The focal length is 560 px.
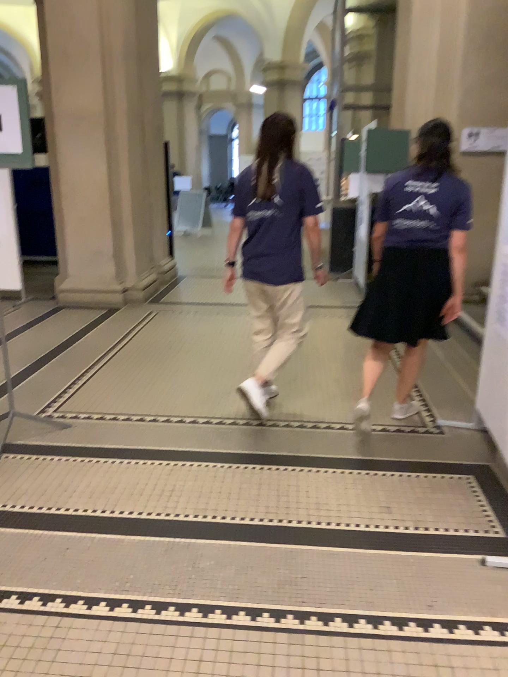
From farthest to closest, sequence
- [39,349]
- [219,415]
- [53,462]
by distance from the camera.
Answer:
[39,349]
[219,415]
[53,462]

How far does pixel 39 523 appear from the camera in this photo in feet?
7.48

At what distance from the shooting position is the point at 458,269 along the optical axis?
2881 mm

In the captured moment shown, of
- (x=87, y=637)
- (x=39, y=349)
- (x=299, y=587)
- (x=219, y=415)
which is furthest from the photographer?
(x=39, y=349)

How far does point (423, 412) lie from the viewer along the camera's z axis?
3.31 meters

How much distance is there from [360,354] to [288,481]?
1.91m

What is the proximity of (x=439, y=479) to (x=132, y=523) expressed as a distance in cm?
141

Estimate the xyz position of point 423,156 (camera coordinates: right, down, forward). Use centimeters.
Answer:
(85, -87, 279)

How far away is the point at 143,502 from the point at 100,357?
79.3 inches

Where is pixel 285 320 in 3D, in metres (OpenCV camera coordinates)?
(0.19, -0.07, 3.30)

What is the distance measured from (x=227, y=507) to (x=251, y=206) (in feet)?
5.31

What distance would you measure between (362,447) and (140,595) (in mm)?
1428

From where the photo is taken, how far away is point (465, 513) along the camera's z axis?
2357mm

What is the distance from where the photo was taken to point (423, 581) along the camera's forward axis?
6.47 feet

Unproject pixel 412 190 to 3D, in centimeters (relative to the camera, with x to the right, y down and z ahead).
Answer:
(80, -71, 282)

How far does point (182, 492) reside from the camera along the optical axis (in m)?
2.53

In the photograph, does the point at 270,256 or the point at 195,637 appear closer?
the point at 195,637

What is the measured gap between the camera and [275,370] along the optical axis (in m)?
3.98

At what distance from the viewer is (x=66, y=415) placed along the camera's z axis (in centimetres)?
328

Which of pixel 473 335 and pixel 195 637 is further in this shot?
pixel 473 335

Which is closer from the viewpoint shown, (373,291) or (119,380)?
(373,291)

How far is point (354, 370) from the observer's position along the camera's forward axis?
4.01 metres

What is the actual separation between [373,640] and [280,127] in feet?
8.04
